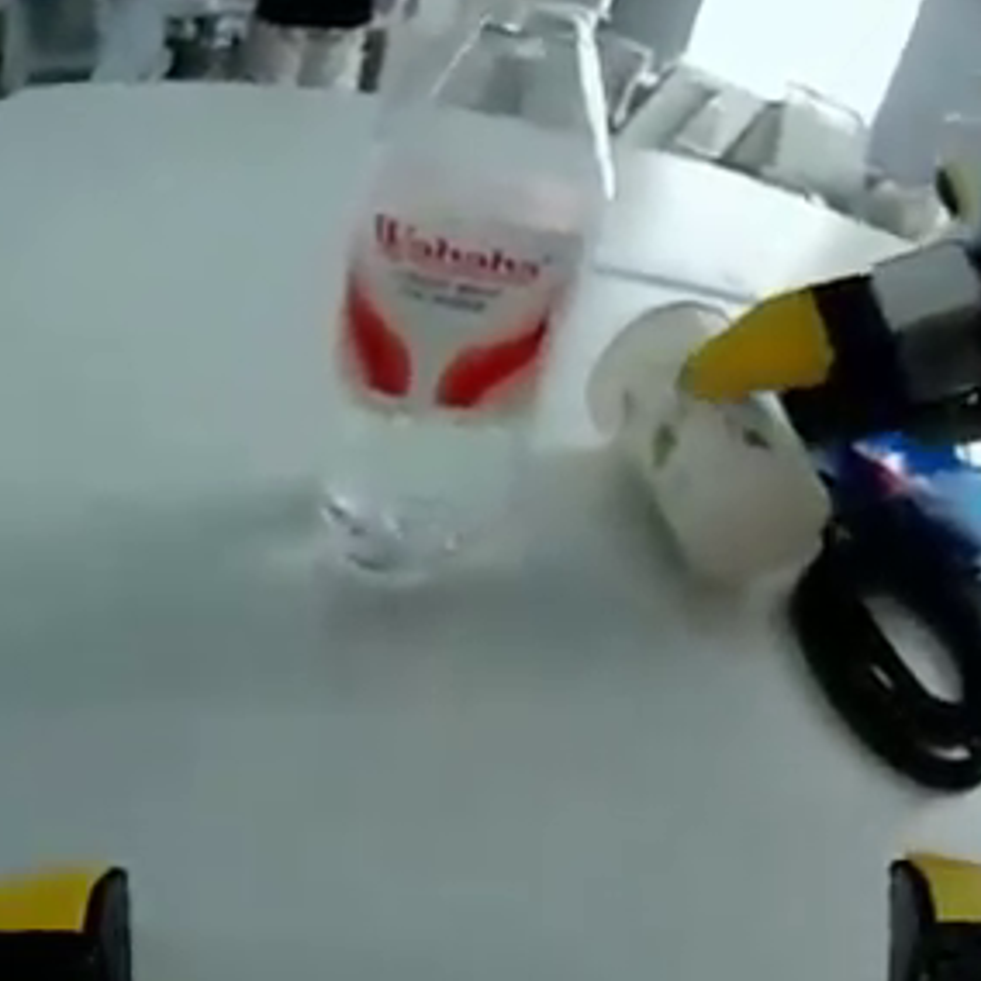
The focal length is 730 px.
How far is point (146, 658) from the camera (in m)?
0.174
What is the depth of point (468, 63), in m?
0.122
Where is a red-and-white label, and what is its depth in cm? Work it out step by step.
Location: (454, 302)
Opposite edges: (344, 306), (551, 325)
Size in the image = √((551 - 344)² + (325 - 306)²) = 208 px
True size ≈ 4.6 cm
Depth = focal length · true size / size in the image = 730 · 4.6 / 208 = 16.1 cm
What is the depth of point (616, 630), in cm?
22.3
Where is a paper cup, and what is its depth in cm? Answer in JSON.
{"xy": [730, 474], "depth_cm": 21.7}
